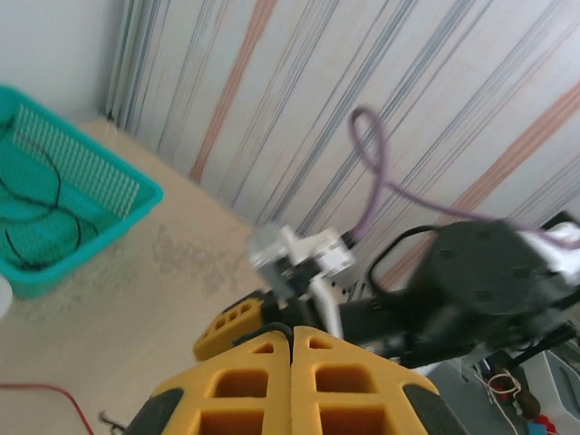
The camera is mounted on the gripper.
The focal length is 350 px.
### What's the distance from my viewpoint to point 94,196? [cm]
The range from the camera to point 94,196 is 62.7 centimeters.

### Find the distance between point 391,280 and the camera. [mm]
The range from the camera to point 391,280 is 808 millimeters.

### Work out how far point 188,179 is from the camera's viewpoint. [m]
The camera is separated from point 188,179 by 0.813 meters.

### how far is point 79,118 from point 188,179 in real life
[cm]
The Euclidean distance from point 188,179 to point 79,118 measures 27.9 centimeters.

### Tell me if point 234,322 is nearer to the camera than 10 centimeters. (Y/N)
N.

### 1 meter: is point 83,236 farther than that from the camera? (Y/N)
N.

